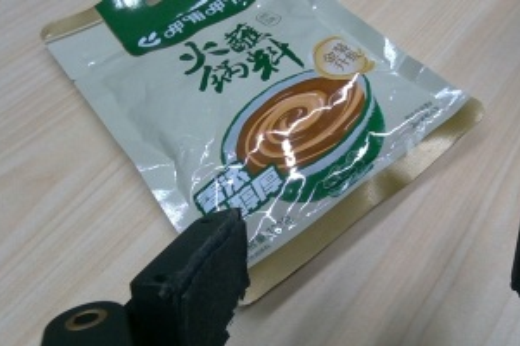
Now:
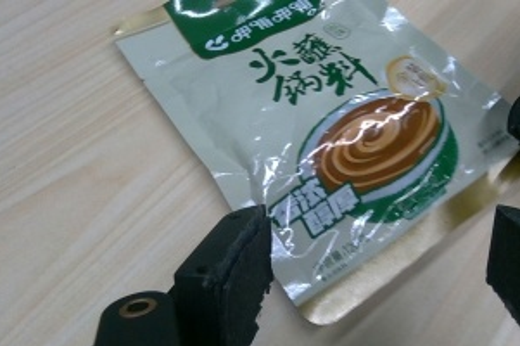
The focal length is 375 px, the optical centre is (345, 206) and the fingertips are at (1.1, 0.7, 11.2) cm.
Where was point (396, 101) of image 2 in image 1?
[321, 81]
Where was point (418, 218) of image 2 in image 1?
[346, 194]
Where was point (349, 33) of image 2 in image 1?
[280, 20]
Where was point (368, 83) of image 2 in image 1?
[294, 66]
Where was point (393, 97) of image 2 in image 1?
[317, 78]
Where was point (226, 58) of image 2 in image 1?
[157, 53]
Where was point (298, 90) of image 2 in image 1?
[224, 78]
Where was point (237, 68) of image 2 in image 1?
[167, 62]
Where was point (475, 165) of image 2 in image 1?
[404, 138]
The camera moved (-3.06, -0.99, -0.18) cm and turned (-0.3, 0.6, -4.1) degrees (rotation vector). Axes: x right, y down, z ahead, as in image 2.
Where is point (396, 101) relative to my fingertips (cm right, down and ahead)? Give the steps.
Match in image 1: (321, 81)
Lens distortion: small
Corrected for the turn = (321, 81) rotated by (0.3, -0.6, 4.1) degrees = (326, 77)
Disparity in x = 326 - 396 = -70 px
Pixels from centre = 326 - 345 = -19 px
Depth = (focal length · move right - pixels from centre · move ahead) / disparity = (375 · (-3.06) - (-19) · (-0.18)) / (-70) = (-1147.5 - 3.42) / (-70) = -1150.92 / (-70) = 16.4 cm
Right of the camera = (x - centre x) · depth / focal length = (396 - 345) · 16.4 / 375 = 2.2 cm
Down from the camera = (y - centre y) · depth / focal length = (101 - 206) · 16.4 / 375 = -4.6 cm
From the fingertips = (right, down, depth) - fingertips = (2.2, -4.6, 16.4) - (1.1, 0.7, 11.2) = (1.1, -5.3, 5.2) cm
Would closing now pinch that exact spot? no
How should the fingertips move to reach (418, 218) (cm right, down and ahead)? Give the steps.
Match in image 1: (346, 194)
Lens distortion: small
Corrected for the turn = (346, 194) rotated by (0.3, -0.6, 4.1) degrees = (343, 192)
Disparity in x = 343 - 418 = -75 px
Pixels from centre = 343 - 345 = -2 px
Depth = (focal length · move right - pixels from centre · move ahead) / disparity = (375 · (-3.06) - (-2) · (-0.18)) / (-75) = (-1147.5 - 0.36) / (-75) = -1147.86 / (-75) = 15.3 cm
Right of the camera = (x - centre x) · depth / focal length = (418 - 345) · 15.3 / 375 = 3.0 cm
Down from the camera = (y - centre y) · depth / focal length = (218 - 206) · 15.3 / 375 = 0.5 cm
From the fingertips = (right, down, depth) - fingertips = (3.0, 0.5, 15.3) - (1.1, 0.7, 11.2) = (1.9, -0.2, 4.1) cm
Would closing now pinch that exact spot? no
